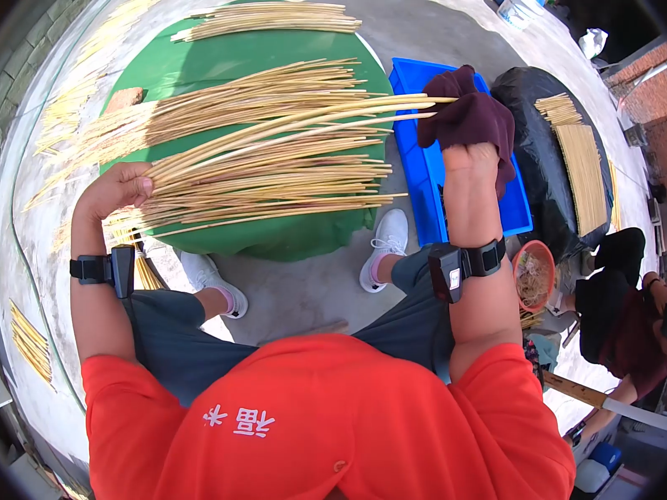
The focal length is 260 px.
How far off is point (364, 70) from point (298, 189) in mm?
424

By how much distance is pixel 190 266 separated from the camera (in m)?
0.652

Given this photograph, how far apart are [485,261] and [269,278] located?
24.12 inches

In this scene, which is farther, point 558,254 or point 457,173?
point 558,254

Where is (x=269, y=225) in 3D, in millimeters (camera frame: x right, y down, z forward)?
(-140, -53, 550)

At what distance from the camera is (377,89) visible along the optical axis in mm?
594

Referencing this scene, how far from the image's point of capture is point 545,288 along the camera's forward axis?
2.501ft

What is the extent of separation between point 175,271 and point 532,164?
126.5 cm

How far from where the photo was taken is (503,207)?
29.74 inches

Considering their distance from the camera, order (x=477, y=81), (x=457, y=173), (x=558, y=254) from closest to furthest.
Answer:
(x=457, y=173), (x=477, y=81), (x=558, y=254)

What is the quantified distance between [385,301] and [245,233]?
1.512 feet

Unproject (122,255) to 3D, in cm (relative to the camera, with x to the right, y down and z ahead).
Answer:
(-26.5, 0.8, 24.2)

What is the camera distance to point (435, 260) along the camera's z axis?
0.804ft

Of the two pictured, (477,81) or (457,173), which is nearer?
(457,173)

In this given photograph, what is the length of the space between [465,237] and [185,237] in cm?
54.7

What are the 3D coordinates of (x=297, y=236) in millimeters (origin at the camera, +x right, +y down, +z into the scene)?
(-88, -34, 632)

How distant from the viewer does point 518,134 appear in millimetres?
678

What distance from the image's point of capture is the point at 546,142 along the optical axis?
0.641 m

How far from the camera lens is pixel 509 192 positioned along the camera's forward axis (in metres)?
0.732

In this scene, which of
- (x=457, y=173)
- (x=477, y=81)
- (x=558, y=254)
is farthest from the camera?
(x=558, y=254)

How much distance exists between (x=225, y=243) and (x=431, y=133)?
18.82 inches

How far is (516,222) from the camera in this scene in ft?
2.355
